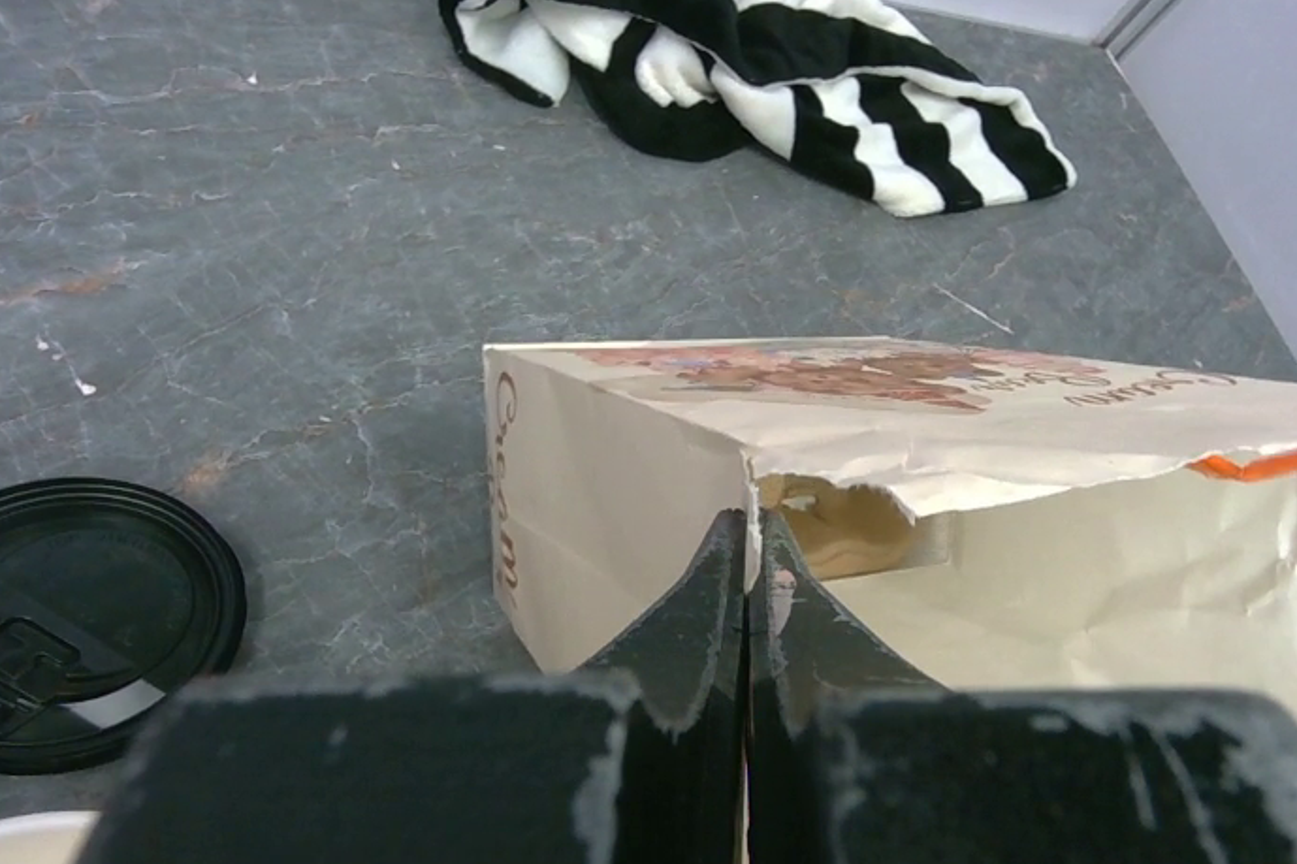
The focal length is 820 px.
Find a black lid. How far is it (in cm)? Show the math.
Location: (96, 575)
Opposite edges: (97, 480), (97, 763)
Apparent size = 763 - 480 = 283 px
Real size: about 9.4 cm
Distance = focal length * real size / apparent size = 820 * 9.4 / 283 = 27.2 cm
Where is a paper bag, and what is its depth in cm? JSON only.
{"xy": [1104, 571], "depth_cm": 29.1}
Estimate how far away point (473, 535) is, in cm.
36.0
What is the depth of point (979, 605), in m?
0.323
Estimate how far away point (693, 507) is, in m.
0.158
